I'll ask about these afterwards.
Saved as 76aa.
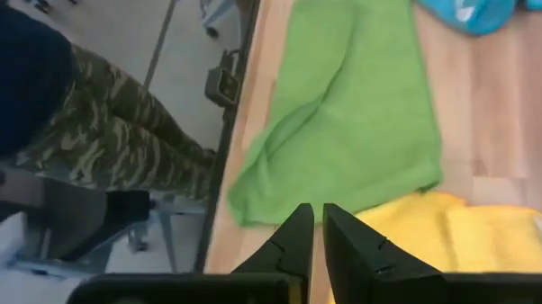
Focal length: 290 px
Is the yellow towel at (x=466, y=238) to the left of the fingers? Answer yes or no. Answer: No
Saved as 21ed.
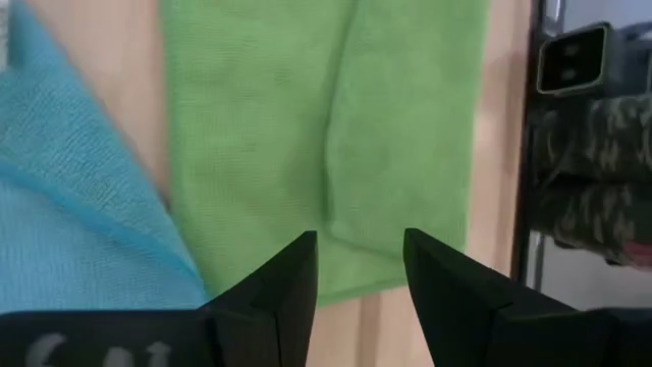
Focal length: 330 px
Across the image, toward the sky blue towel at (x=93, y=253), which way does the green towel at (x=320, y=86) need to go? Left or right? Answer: Left
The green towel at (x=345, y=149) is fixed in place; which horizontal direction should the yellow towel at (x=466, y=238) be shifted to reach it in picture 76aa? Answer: Left
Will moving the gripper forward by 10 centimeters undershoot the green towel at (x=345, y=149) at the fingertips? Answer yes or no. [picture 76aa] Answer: Yes
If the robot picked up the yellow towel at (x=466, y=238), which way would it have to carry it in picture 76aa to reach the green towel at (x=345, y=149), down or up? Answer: Up
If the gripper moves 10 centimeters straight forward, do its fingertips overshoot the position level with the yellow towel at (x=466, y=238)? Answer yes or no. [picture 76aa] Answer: No
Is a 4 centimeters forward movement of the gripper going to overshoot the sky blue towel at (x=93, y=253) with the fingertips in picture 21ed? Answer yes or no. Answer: Yes
